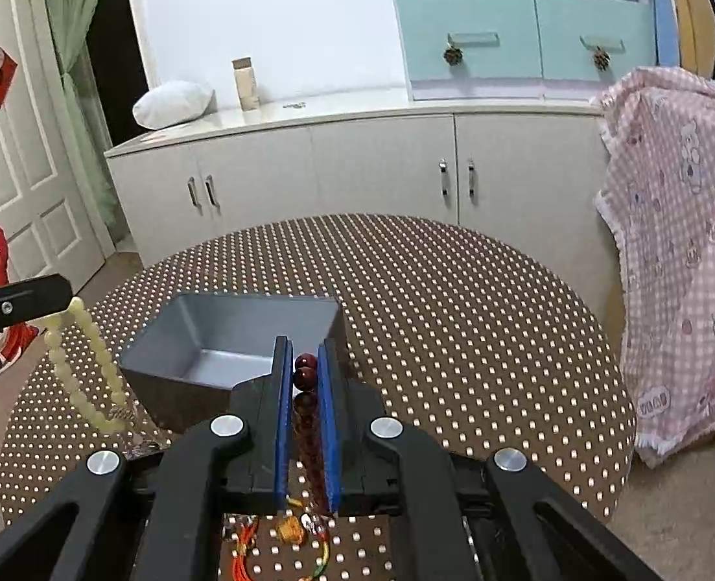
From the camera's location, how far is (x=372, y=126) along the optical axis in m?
0.94

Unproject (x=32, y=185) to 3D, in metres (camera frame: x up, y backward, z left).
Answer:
(0.495, -1.470, 1.616)

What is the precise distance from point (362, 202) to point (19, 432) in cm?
94.3

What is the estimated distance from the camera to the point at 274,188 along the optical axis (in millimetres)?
1082

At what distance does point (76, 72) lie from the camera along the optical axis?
1.69 metres

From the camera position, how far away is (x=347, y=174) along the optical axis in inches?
40.15

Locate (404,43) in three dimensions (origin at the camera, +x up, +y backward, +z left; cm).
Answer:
(61.7, -87.2, -13.9)

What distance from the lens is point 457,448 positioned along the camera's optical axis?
0.790 ft

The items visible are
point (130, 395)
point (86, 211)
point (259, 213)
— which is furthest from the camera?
point (86, 211)

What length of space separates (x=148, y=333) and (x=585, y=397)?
12.88 inches

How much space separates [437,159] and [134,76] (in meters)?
1.89

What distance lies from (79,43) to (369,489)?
2430mm

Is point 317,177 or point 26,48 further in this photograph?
point 26,48

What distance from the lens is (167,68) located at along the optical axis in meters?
1.36

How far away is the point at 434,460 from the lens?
71 mm

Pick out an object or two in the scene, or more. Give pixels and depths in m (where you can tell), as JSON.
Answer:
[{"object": "tin", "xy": [232, 340], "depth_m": 0.329}, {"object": "dark red bead strand", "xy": [304, 379]}, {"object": "small gold charm", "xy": [290, 529], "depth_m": 0.199}, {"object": "orange cord bracelet", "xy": [278, 580]}]

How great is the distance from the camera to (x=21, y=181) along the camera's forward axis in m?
1.39

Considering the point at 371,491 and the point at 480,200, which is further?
the point at 480,200
